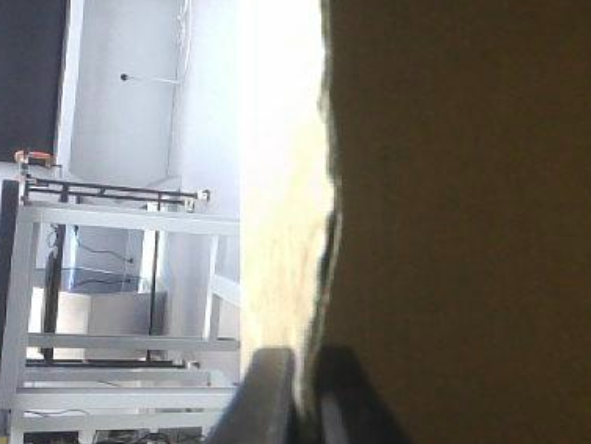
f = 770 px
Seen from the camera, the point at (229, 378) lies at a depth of 3.54m.
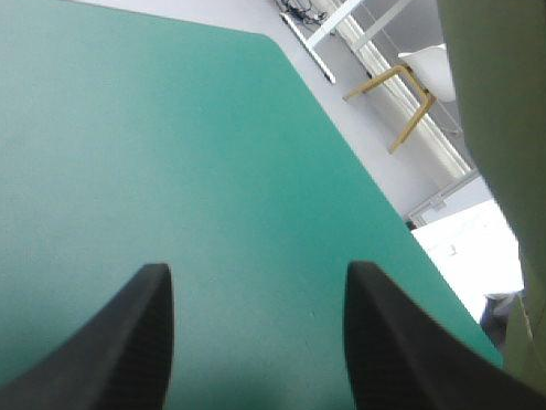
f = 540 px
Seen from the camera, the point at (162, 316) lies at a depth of 0.11m.
